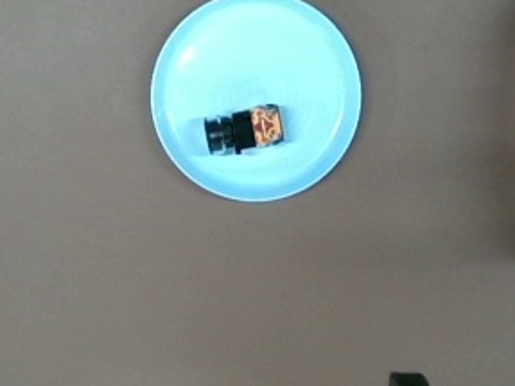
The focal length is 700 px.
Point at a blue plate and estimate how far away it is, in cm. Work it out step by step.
Position in the image: (250, 49)
Opposite edges: (151, 96), (361, 96)
Apparent size = 361 − 151 = 210 px
Real size ≈ 18.7 cm
Depth = focal length × real size / apparent size = 700 × 18.7 / 210 = 62.3 cm
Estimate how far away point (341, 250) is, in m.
0.648
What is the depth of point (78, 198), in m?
0.649
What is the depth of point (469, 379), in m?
0.656
